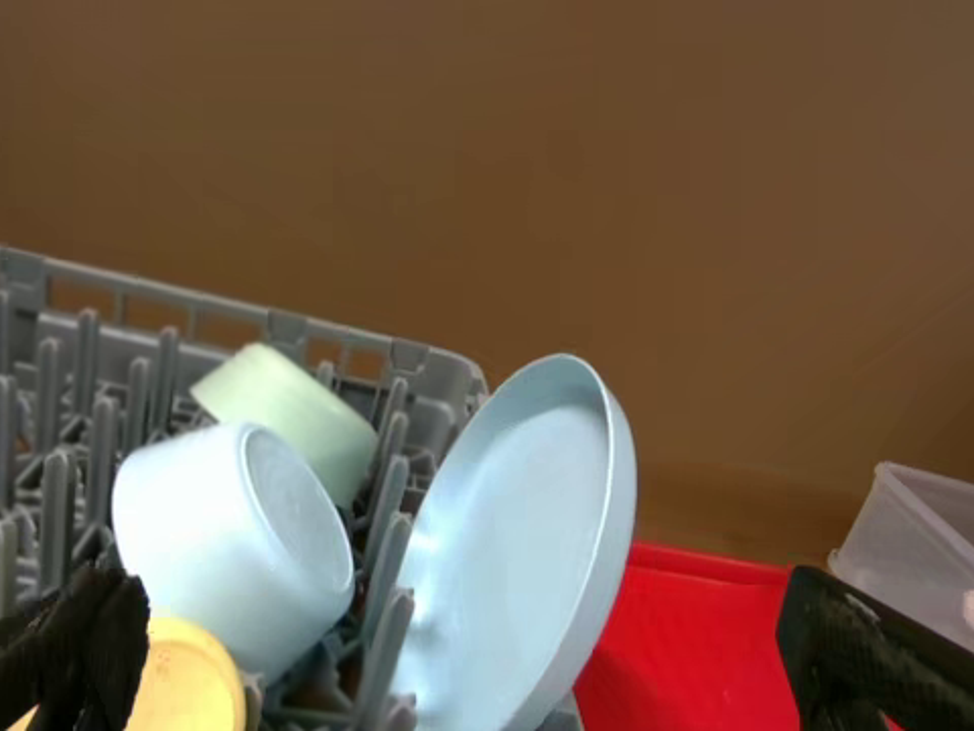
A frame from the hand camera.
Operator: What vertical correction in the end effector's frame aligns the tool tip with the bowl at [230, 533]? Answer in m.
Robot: It's 0.090 m down.
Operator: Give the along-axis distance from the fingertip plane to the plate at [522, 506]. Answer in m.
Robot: Something like 0.191 m.
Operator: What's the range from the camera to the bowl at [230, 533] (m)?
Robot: Estimated at 0.243 m.
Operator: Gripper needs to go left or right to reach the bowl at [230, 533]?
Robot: Left, that's it.
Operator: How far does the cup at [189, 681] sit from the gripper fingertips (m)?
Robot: Approximately 0.132 m.
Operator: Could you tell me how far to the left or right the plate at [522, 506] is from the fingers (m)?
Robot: Close to 0.029 m right.
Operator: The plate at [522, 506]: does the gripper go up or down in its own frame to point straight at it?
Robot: Go down.
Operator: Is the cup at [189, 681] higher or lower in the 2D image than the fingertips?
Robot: The cup at [189, 681] is lower in the 2D image.
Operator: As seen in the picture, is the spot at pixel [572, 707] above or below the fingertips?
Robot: The spot at pixel [572, 707] appears below the fingertips in the picture.
